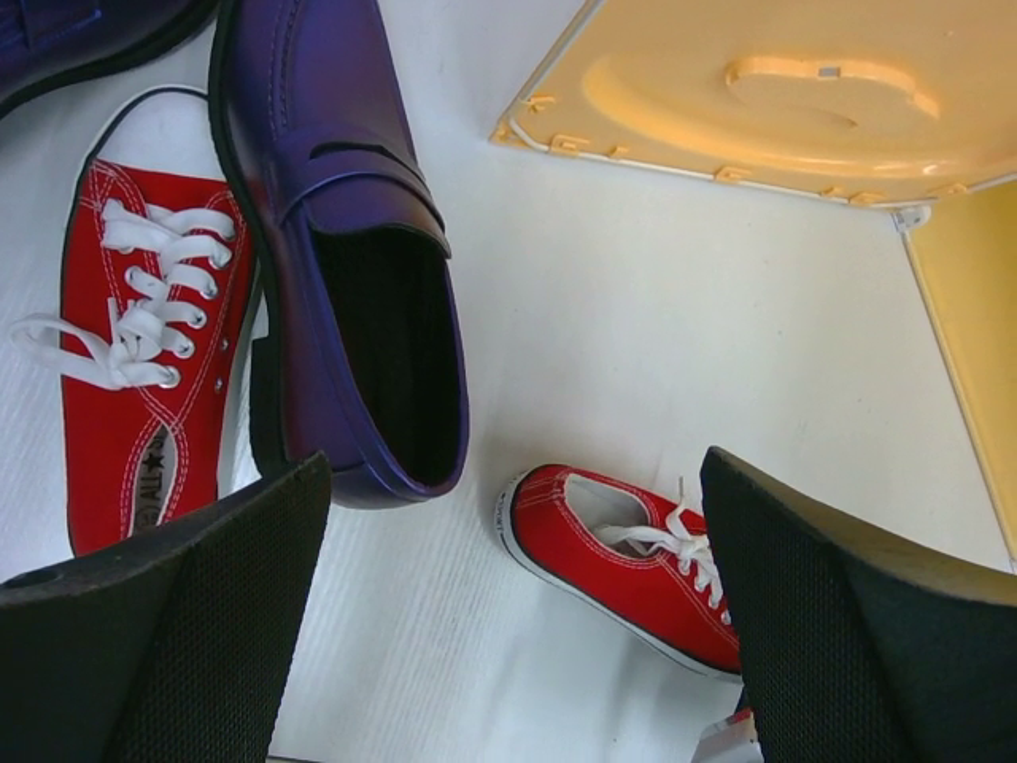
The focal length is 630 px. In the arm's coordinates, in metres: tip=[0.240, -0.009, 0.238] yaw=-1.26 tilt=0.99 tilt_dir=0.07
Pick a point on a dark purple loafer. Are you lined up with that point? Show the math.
Dark purple loafer: at (361, 414)
Going straight down, the gripper lands at: (403, 443)
Error right in the image: about -0.023 m
Error up in the image: about 0.014 m
Image right, in the arm's axes = (cos(yaw), sin(yaw)) = (cos(-1.26), sin(-1.26)) = (0.306, -0.952)
Image up, in the arm's axes = (-sin(yaw), cos(yaw)) = (0.952, 0.306)
Move = error right * image right + error up * image up = -0.023 * (0.306, -0.952) + 0.014 * (0.952, 0.306) = (0.006, 0.026) m
New position = tip + move = (0.240, -0.009) + (0.006, 0.026) = (0.246, 0.017) m
Length of the move = sqrt(0.006^2 + 0.026^2) = 0.027 m
Lined up (within 0.02 m)? 0.027 >= 0.02, so no
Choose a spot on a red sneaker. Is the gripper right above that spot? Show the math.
Red sneaker: at (615, 544)
Going straight down, the gripper lands at: (403, 443)
Error right in the image: about 0.131 m
Error up in the image: about -0.062 m
Image right, in the arm's axes = (cos(yaw), sin(yaw)) = (cos(-1.26), sin(-1.26)) = (0.306, -0.952)
Image up, in the arm's axes = (-sin(yaw), cos(yaw)) = (0.952, 0.306)
Move = error right * image right + error up * image up = 0.131 * (0.306, -0.952) + (-0.062) * (0.952, 0.306) = (-0.019, -0.144) m
New position = tip + move = (0.240, -0.009) + (-0.019, -0.144) = (0.221, -0.153) m
Length of the move = sqrt((-0.019)^2 + (-0.144)^2) = 0.145 m
Lined up (within 0.02 m)? 0.145 >= 0.02, so no
